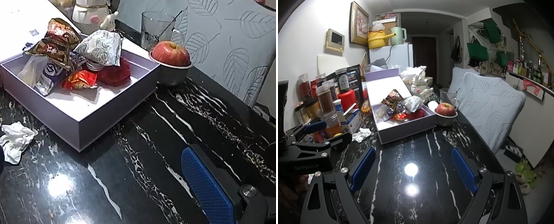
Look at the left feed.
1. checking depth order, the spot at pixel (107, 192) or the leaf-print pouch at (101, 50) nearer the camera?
the spot at pixel (107, 192)
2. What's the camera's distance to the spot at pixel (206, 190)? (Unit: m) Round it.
~0.09 m
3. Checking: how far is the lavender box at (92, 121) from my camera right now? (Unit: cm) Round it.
~29 cm
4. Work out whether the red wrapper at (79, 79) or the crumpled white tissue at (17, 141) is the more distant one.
the red wrapper
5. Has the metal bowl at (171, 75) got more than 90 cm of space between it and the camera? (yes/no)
no
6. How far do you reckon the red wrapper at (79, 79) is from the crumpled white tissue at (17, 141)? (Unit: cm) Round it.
~16 cm
